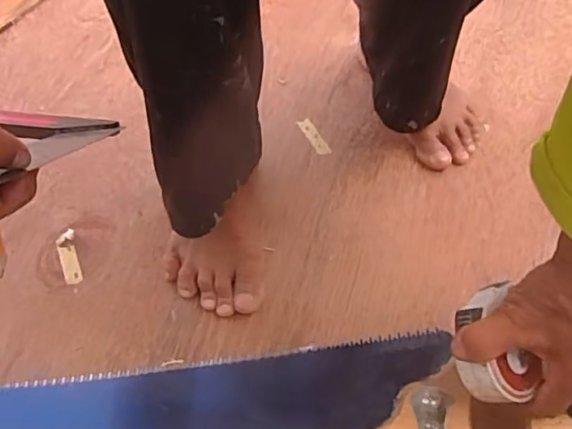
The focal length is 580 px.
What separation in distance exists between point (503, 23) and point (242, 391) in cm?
63.1

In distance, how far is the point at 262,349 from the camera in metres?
0.52

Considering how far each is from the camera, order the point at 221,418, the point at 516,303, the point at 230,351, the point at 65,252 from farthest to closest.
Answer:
the point at 65,252, the point at 230,351, the point at 221,418, the point at 516,303

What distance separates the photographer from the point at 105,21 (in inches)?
31.75

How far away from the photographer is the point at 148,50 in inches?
14.97

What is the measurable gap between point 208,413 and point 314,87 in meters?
0.43

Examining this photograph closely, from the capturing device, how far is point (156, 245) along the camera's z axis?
0.59 metres

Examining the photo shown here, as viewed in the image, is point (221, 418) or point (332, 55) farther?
point (332, 55)

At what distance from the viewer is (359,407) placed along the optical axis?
0.47 m

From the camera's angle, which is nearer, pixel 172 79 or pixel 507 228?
pixel 172 79

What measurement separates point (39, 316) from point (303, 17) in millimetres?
530

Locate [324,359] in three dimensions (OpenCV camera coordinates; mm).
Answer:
(32, 124, 493)

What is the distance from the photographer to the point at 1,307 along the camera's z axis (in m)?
0.54

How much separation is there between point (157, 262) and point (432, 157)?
1.049ft

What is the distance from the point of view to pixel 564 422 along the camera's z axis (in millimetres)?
421

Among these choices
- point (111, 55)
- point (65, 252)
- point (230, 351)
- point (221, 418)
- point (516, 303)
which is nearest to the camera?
point (516, 303)

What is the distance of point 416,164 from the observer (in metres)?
0.66

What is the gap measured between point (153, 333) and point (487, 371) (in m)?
0.29

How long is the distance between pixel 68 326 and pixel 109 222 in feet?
0.40

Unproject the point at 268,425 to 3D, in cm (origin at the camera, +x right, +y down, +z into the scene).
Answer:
(-1.3, 16.4, 44.6)

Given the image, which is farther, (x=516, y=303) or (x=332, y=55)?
(x=332, y=55)

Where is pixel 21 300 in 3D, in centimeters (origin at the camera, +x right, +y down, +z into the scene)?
(-25.2, 8.2, 54.1)

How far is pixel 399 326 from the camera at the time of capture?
1.738ft
